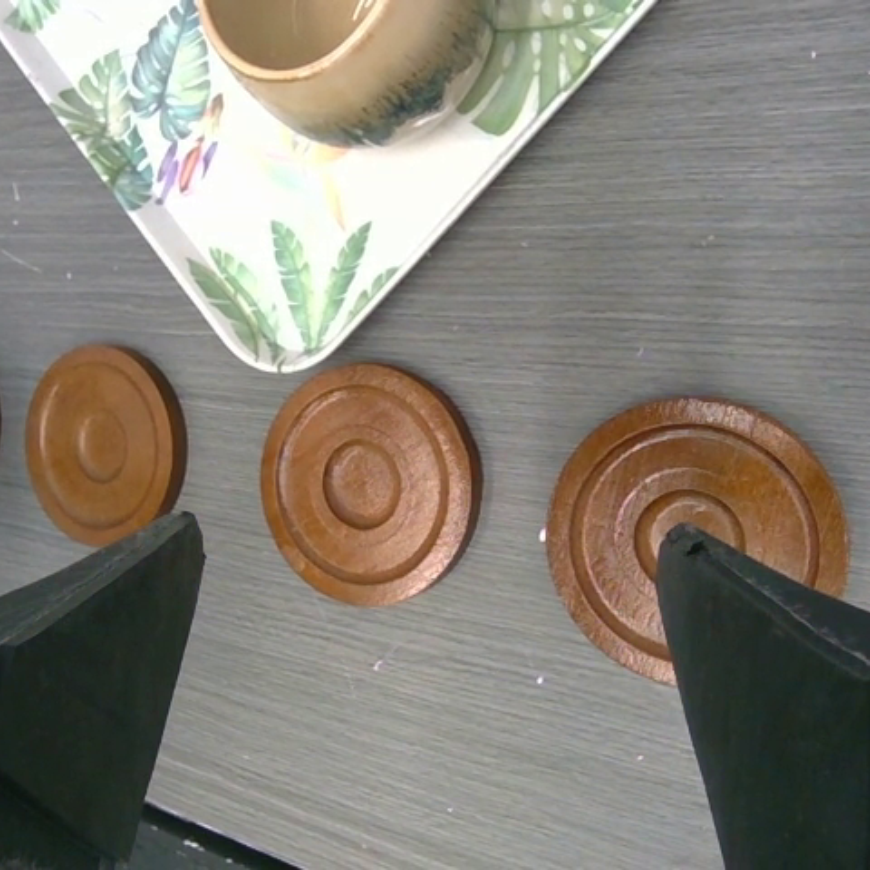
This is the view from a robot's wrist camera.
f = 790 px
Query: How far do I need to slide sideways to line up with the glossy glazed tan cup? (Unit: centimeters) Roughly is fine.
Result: 2 to the left
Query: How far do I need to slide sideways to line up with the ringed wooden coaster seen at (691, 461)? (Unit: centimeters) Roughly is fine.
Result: 10 to the right
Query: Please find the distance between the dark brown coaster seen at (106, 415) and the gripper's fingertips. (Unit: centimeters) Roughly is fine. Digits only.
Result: 33
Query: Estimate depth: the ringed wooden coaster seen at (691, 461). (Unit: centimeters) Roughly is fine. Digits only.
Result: 29
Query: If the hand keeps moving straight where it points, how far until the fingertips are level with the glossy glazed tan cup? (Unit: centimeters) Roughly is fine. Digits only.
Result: 18
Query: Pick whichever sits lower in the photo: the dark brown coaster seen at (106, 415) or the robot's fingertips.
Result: the robot's fingertips
